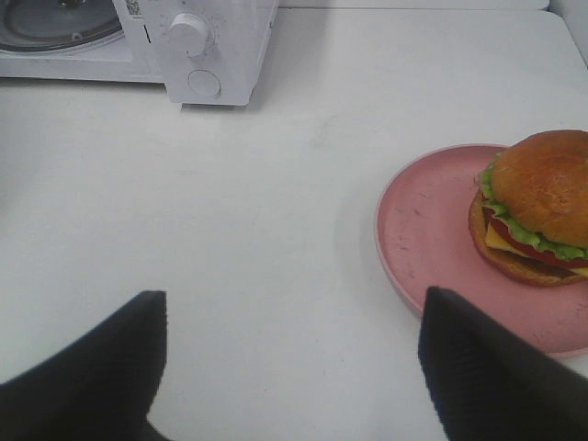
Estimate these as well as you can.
> Rotate the picture so its right edge becomes the top. Is the burger now above or below the round button at 203,82?
above
> Suppose the image is rotated so its right edge becomes the top edge. Would the burger be below or above the round button at 203,82?
above
> If you convert top-origin pixel y to y-up coordinates using y' = height - y, which has the smaller y', the round button at 203,82 or the burger?
the burger
> To crop the round button at 203,82 out of the photo while keeping the burger, which edge should you trim from: bottom or top?
top
